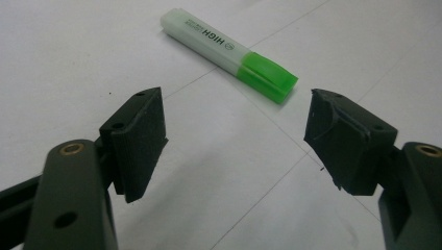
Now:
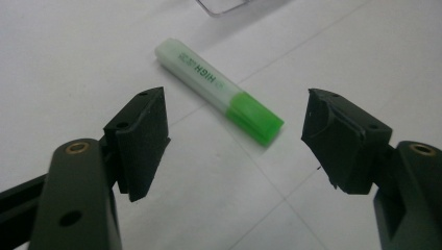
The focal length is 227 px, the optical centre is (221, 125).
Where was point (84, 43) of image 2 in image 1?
[87, 17]
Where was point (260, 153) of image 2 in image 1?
[276, 111]
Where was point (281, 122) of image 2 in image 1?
[296, 78]
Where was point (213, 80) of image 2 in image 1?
[222, 42]
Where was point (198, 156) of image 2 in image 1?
[212, 116]
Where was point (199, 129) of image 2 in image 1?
[211, 91]
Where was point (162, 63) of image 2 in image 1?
[168, 32]
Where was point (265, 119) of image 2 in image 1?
[279, 75]
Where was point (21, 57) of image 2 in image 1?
[20, 31]
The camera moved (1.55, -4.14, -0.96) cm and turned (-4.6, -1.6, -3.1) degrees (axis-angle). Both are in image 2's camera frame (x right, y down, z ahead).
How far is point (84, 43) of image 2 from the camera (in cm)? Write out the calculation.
Match in image 1: (87, 17)
Lens distortion: small
Without the rotation = (87, 17) rotated by (4.6, 1.6, 3.1) degrees = (96, -12)
Parallax in y = -12 - 43 = -55 px
Pixels from centre = -12 - 125 = -137 px
Depth = (focal length * move down - pixels from centre * move ahead) / parallax = (227 * (-4.14) - (-137) * (-0.96)) / (-55) = (-939.78 - 131.52) / (-55) = -1071.3 / (-55) = 19.5 cm
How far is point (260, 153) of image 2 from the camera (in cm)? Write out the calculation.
Match in image 1: (276, 111)
Lens distortion: small
Without the rotation = (276, 111) rotated by (4.6, 1.6, 3.1) degrees = (284, 96)
Parallax in y = 96 - 153 = -57 px
Pixels from centre = 96 - 125 = -29 px
Depth = (focal length * move down - pixels from centre * move ahead) / parallax = (227 * (-4.14) - (-29) * (-0.96)) / (-57) = (-939.78 - 27.84) / (-57) = -967.62 / (-57) = 17.0 cm
